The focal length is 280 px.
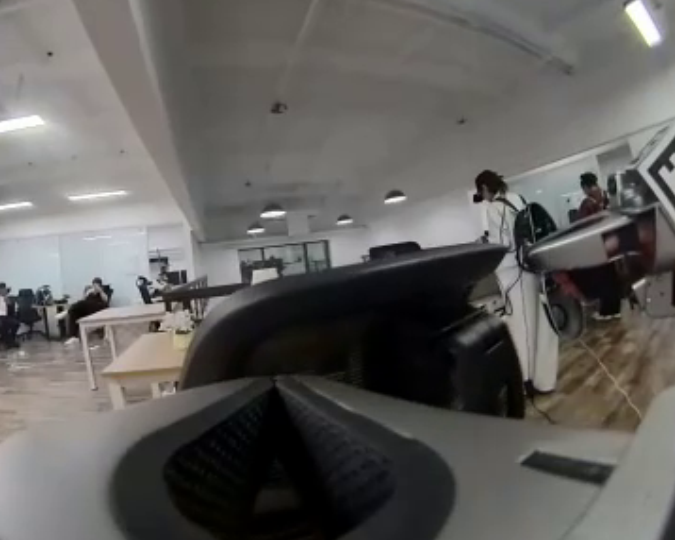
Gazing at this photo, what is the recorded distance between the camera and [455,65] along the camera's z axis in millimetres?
3319

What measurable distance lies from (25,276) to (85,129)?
3.392 meters

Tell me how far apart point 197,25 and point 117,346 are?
3898mm

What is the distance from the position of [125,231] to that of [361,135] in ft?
16.606

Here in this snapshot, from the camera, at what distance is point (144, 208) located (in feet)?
15.565

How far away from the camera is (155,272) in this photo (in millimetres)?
4905

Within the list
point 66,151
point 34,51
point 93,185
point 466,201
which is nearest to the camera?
point 34,51

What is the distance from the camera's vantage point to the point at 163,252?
4.967 m

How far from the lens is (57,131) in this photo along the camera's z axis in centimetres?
260.1

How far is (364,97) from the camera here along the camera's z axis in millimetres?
3847

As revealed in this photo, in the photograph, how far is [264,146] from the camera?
4848 millimetres

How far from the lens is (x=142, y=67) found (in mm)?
908

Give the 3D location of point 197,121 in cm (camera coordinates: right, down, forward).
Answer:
(-198.7, -218.6, 345.8)

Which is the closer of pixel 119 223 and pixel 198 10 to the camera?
pixel 198 10

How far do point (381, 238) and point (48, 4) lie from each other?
7.295m

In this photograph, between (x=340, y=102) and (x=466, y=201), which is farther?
(x=466, y=201)

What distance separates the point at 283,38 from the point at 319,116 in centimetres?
184.0

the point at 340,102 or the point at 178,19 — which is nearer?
the point at 178,19

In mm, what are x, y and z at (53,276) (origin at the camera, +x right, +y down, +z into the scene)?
(-5435, 310, 3823)

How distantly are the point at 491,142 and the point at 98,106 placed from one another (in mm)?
6900

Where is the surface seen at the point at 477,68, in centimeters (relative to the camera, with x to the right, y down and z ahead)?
(215.9, -273.1, 344.6)

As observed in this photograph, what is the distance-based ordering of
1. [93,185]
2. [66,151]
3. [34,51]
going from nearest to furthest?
[34,51] < [66,151] < [93,185]

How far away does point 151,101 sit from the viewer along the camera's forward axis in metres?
1.181
